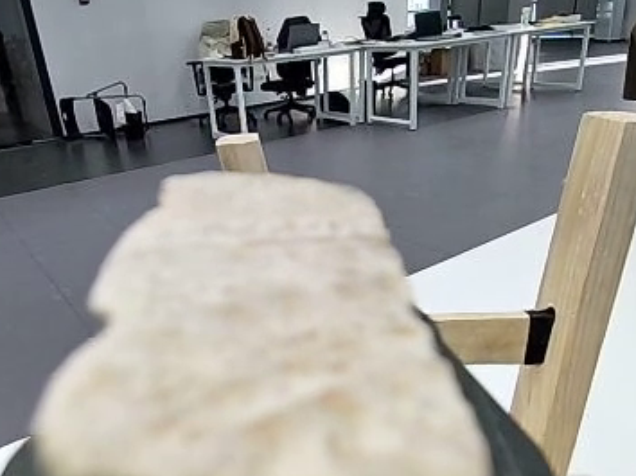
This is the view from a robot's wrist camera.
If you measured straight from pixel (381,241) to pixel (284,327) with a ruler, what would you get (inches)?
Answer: 1.0 inches
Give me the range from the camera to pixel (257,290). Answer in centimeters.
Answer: 6.7 centimeters
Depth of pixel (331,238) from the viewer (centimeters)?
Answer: 7.7 centimeters
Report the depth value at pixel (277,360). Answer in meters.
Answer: 0.060 meters
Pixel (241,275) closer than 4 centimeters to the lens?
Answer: No
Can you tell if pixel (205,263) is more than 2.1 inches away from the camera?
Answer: Yes
